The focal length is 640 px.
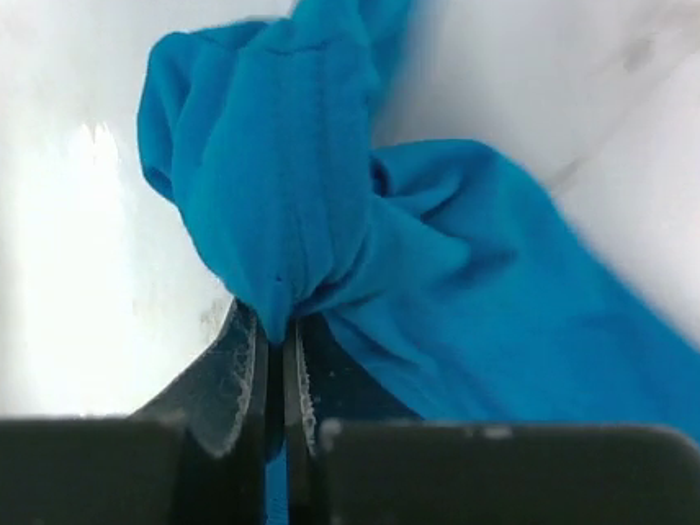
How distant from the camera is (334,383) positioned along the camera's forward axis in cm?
9.0

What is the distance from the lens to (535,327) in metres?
0.296

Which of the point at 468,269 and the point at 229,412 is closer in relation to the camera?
the point at 229,412

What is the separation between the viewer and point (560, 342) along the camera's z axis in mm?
298

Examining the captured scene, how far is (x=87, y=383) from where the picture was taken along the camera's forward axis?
29.9 centimetres

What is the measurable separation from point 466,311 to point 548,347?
41 mm

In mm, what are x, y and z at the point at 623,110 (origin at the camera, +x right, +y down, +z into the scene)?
(121, -68, 290)

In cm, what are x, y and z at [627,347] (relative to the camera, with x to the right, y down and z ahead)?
(12.1, 3.7, 29.8)

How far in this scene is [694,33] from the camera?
28.5 centimetres

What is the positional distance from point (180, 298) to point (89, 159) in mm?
76

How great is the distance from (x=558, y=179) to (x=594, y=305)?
57mm

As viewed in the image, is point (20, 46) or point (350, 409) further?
point (20, 46)

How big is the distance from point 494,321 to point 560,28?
0.131 meters

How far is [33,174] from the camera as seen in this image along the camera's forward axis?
10.79 inches

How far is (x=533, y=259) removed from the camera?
28.7cm

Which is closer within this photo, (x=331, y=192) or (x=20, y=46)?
(x=331, y=192)

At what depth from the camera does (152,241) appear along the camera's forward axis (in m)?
0.286

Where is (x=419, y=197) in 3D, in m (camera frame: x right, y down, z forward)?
(0.027, -0.027, 0.259)

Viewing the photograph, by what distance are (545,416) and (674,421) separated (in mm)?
54

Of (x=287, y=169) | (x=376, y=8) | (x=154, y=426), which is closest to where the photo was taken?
(x=154, y=426)

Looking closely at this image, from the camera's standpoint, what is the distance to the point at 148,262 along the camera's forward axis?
0.944 feet

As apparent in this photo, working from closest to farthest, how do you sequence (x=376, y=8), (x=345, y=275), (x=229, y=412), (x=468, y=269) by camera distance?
(x=229, y=412) < (x=345, y=275) < (x=376, y=8) < (x=468, y=269)

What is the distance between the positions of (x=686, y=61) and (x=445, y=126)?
0.109m
